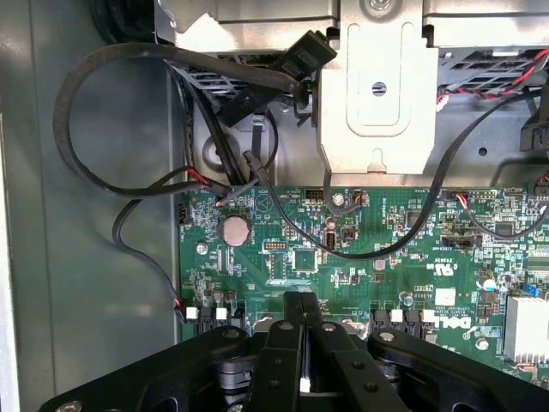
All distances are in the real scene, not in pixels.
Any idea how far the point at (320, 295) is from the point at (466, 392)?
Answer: 160 millimeters
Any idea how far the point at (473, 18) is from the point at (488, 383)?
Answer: 140 millimeters
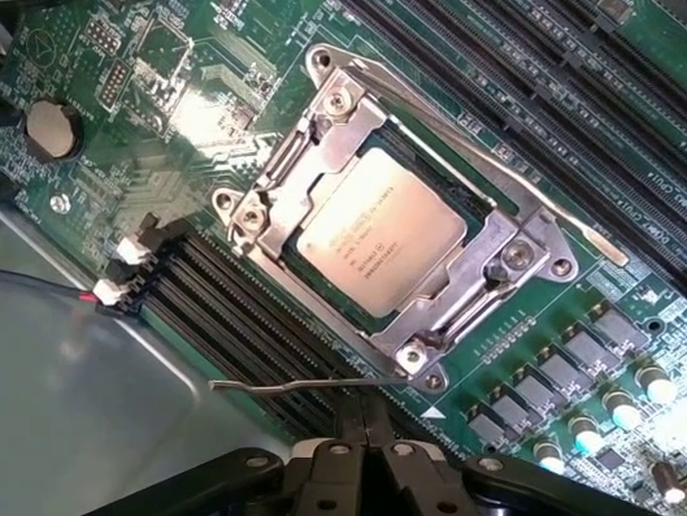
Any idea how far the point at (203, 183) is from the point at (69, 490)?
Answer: 104 millimeters
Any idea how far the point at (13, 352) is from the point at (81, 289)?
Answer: 42 millimeters
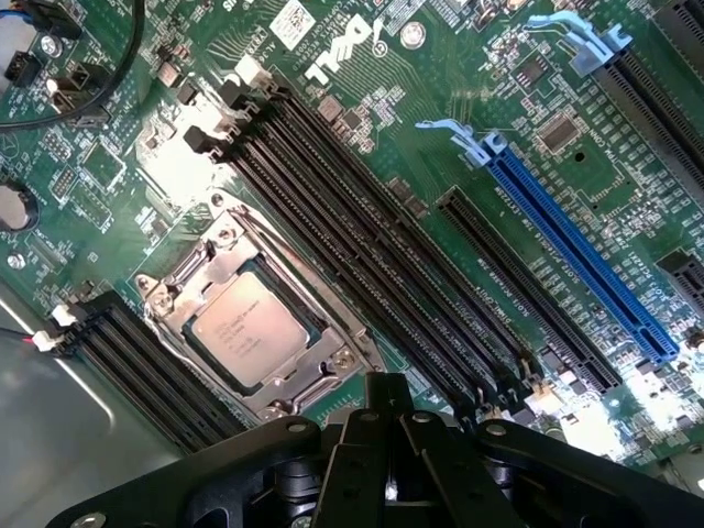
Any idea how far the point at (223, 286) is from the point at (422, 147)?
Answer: 95 millimeters
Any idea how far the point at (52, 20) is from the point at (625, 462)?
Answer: 274 millimeters
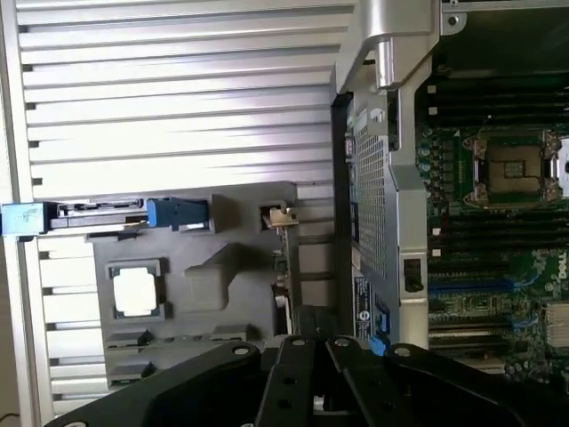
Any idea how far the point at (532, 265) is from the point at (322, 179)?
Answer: 233 millimeters
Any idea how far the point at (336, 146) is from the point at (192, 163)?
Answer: 150 millimeters
